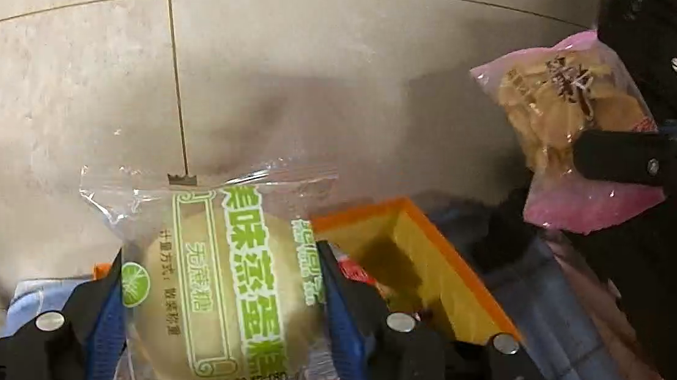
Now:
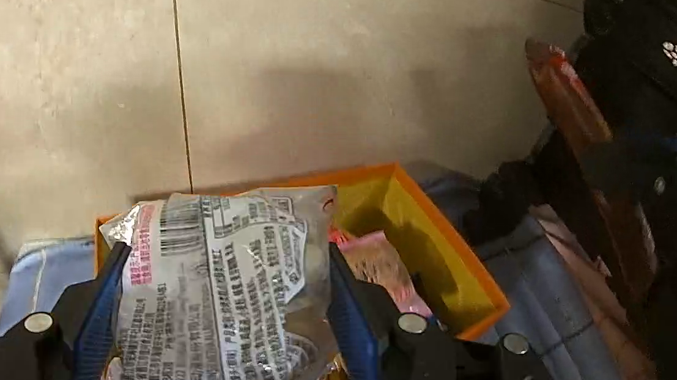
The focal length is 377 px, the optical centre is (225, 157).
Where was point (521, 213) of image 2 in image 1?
[530, 236]
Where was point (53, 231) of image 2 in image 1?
[50, 270]
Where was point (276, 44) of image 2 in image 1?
[281, 78]
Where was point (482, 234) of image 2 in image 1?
[491, 261]
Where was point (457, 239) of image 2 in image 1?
[471, 276]
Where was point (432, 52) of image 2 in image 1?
[443, 80]
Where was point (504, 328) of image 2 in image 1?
hidden
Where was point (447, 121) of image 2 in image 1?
[456, 149]
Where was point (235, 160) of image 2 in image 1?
hidden
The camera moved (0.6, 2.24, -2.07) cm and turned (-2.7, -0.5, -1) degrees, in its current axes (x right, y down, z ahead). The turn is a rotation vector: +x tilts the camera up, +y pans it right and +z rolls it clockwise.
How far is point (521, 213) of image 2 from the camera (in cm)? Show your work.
In image 1: (530, 236)
Lens distortion: too large to triangulate
Depth ≈ 40.9 cm
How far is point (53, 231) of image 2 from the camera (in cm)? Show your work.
In image 1: (50, 270)
Lens distortion: too large to triangulate
Depth ≈ 45.3 cm
